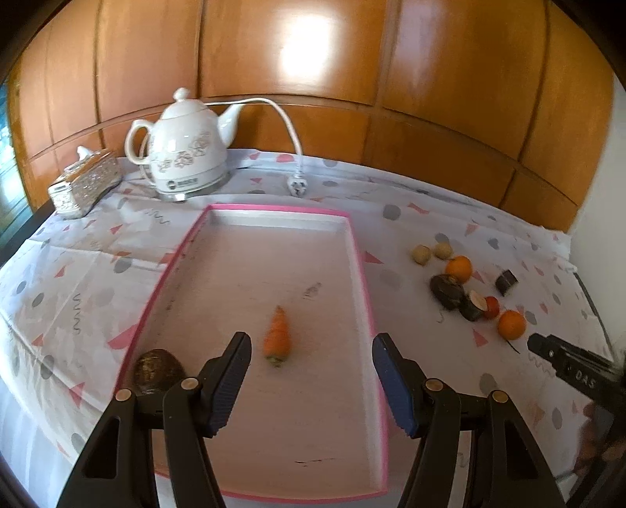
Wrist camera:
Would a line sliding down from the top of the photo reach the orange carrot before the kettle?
no

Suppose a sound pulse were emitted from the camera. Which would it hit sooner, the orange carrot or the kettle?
the orange carrot

